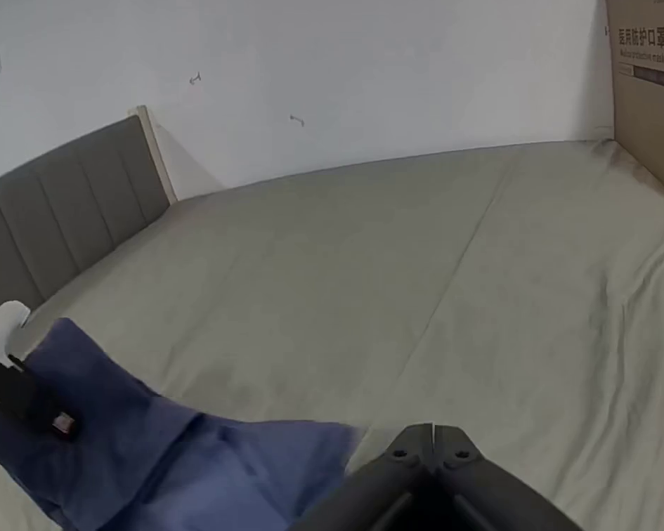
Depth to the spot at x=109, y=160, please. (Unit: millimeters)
about 1187 mm
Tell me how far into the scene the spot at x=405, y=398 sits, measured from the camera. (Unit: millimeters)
about 351 mm
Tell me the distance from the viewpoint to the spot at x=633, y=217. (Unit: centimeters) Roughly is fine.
about 50 cm
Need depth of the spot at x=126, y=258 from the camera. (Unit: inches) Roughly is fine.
about 40 in
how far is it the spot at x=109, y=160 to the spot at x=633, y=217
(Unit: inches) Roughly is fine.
about 56 in
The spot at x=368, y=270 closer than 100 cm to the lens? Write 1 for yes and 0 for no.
1
